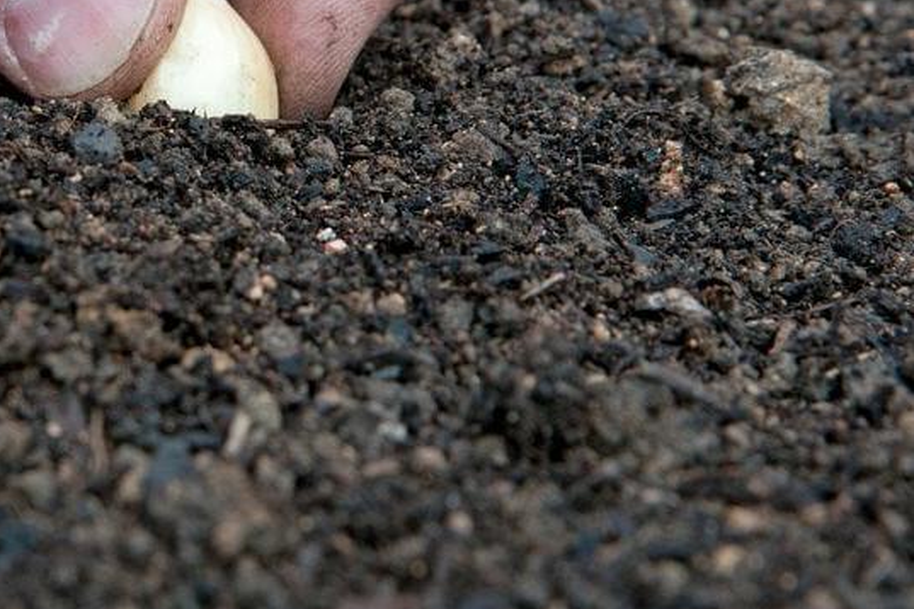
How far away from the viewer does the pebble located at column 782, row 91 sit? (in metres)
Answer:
Approximately 0.300 metres.
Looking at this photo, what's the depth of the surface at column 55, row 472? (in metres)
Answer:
Maybe 0.225 metres.
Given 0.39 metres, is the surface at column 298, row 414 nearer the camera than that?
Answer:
yes
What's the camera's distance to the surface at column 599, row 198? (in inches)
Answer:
I'd estimate 10.7 inches.
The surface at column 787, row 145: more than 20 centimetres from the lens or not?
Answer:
yes
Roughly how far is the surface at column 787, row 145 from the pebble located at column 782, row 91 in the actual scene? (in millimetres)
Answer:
About 8 millimetres apart.
